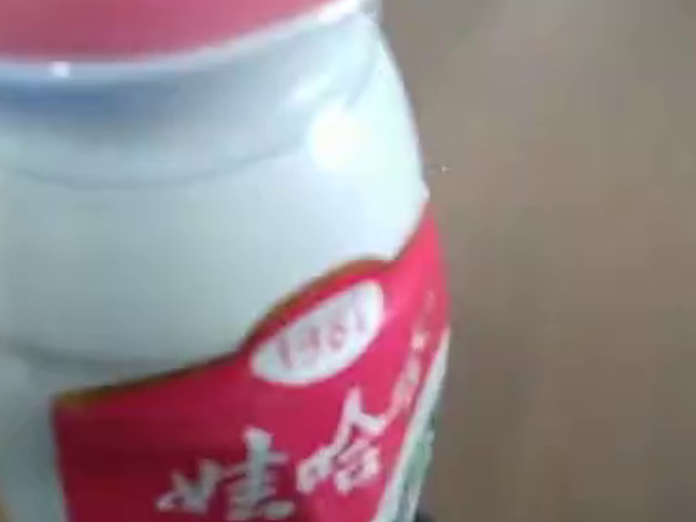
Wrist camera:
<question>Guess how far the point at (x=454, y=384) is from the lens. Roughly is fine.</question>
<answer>24 centimetres</answer>
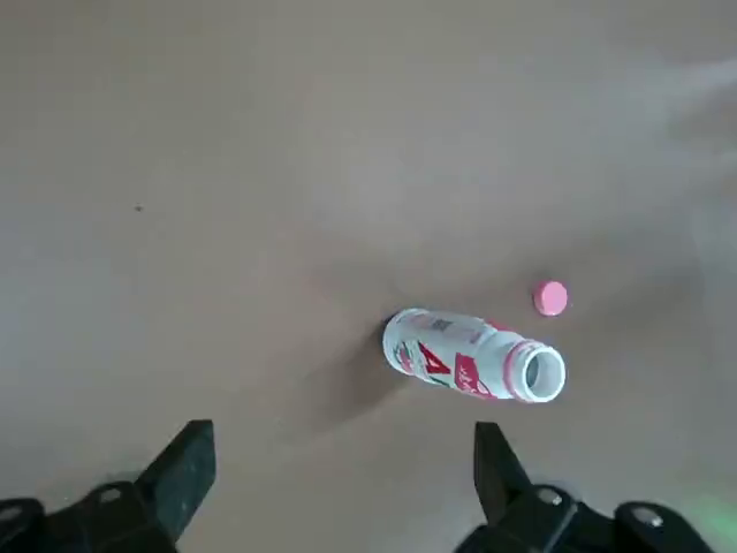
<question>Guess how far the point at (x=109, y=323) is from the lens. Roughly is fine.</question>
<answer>37 centimetres</answer>
